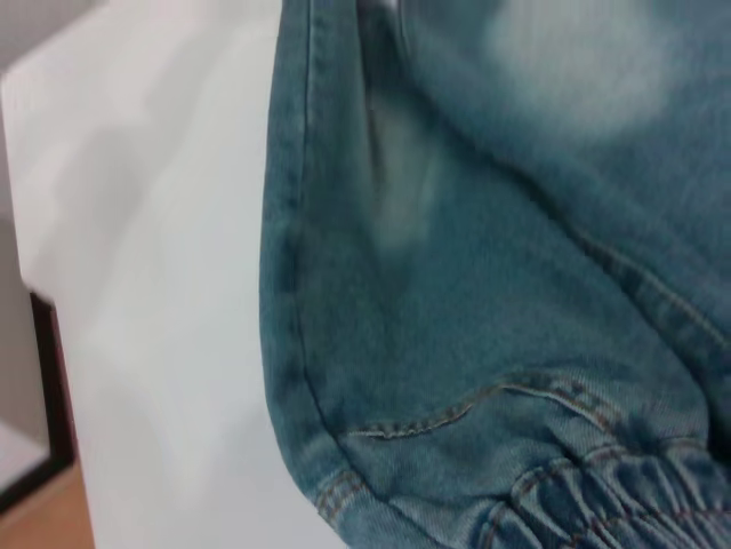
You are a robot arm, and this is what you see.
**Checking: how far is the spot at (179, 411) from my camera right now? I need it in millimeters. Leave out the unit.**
379

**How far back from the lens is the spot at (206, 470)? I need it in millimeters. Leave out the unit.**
351

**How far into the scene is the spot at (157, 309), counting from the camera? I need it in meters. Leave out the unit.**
0.435

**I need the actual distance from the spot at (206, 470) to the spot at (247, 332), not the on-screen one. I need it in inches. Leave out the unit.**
3.1

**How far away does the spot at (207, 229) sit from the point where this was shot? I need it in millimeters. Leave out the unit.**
462

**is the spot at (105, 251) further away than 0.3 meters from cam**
yes

